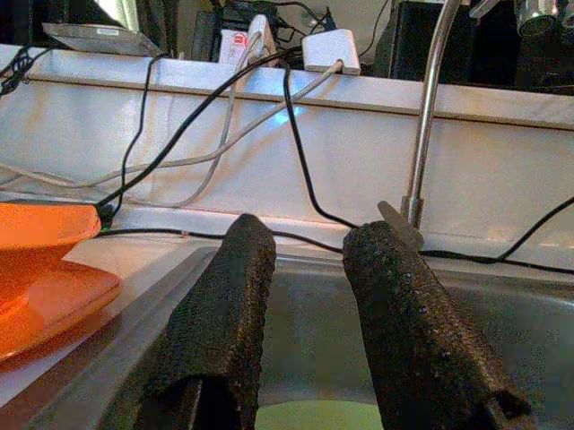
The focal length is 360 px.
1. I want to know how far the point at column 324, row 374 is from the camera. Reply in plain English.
The point at column 324, row 374 sits 421 millimeters from the camera.
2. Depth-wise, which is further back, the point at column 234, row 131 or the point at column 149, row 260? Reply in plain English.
Given the point at column 234, row 131 and the point at column 149, row 260, the farther one from the lens is the point at column 234, row 131.
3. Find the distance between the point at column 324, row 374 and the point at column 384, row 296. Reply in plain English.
Between the point at column 324, row 374 and the point at column 384, row 296, the distance is 387 millimeters.
